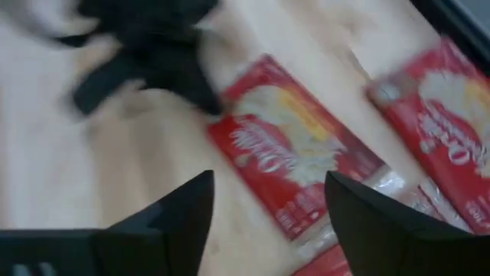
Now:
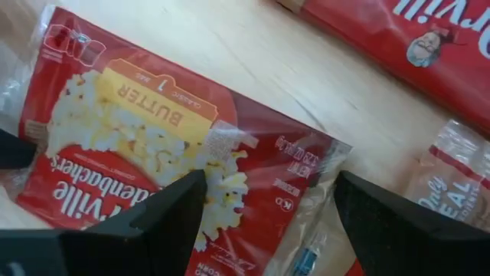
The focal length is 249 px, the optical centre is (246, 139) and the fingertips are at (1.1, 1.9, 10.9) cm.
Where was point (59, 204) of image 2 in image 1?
[234, 139]
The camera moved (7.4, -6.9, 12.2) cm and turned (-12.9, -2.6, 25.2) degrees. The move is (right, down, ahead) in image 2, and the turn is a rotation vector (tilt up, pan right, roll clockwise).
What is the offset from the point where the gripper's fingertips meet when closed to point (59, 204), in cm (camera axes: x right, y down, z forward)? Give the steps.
Match in image 1: (234, 139)
Lens distortion: small
Corrected for the turn = (234, 139) rotated by (12.9, 2.6, -25.2) degrees = (234, 87)
Shift in x = 234 - 59 = 175 px
Pixels from centre = 234 - 246 = -12 px
Depth = (focal length * move right - pixels from centre * move ahead) / shift = (249 * 7.4 - (-12) * 12.2) / 175 = (1842.6 - (-146.4)) / 175 = 1989 / 175 = 11.4 cm
Right of the camera = (x - centre x) * depth / focal length = (59 - 246) * 11.4 / 249 = -8.6 cm
Down from the camera = (y - centre y) * depth / focal length = (204 - 139) * 11.4 / 249 = 3.0 cm
Offset = (right, down, depth) - fingertips = (-8.6, 3.0, 11.4) - (1.1, 1.9, 10.9) = (-9.7, 1.1, 0.5) cm
Between the fingers? no
